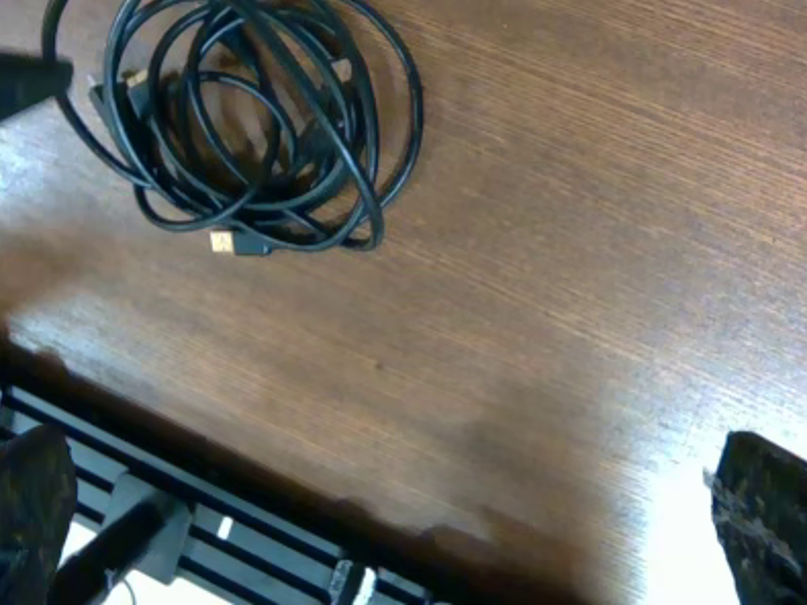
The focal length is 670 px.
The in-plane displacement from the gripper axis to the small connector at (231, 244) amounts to 9 cm to the left and 8 cm down.
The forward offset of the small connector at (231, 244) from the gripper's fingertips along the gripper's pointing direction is 24 cm.
